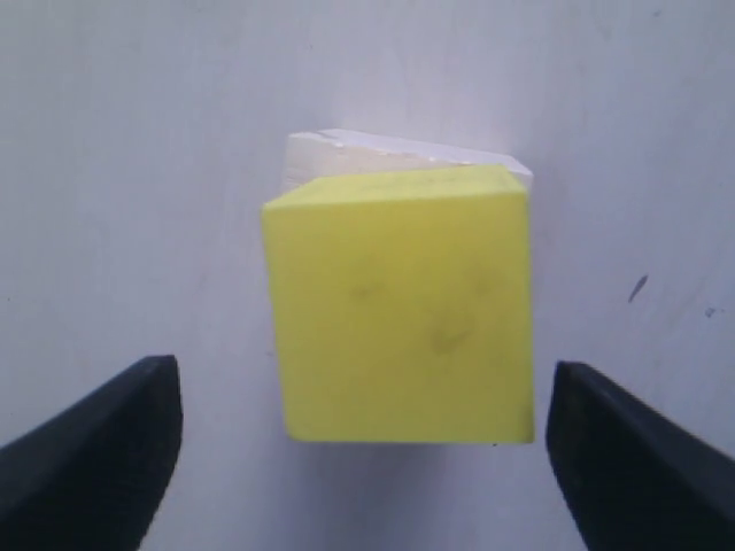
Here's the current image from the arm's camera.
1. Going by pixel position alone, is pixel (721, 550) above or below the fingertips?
Pixel (721, 550) appears below the fingertips in the photo.
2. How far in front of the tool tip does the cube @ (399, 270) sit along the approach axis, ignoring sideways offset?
0.5 inches or so.
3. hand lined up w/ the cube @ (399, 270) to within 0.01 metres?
No
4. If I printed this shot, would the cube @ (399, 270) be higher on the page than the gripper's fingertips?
Yes.
